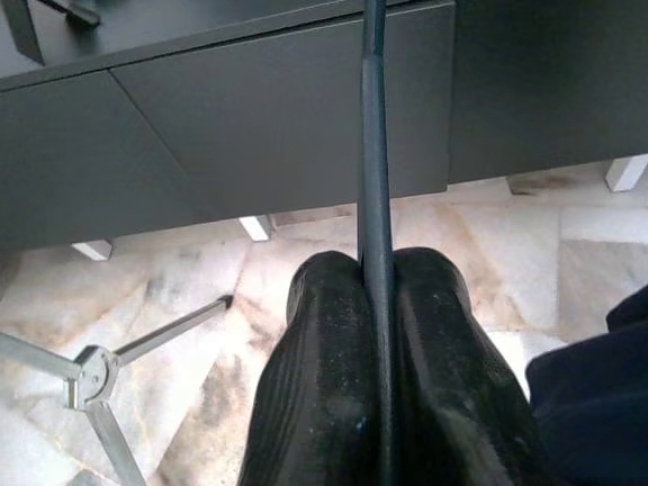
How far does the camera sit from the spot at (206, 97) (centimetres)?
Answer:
52.7
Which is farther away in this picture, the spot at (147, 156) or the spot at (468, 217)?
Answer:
spot at (468, 217)
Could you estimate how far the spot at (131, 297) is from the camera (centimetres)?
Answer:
101.1
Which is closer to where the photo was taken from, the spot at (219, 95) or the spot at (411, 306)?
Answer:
spot at (411, 306)
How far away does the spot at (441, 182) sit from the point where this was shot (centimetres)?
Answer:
67.5
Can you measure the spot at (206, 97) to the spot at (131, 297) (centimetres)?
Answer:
63.1
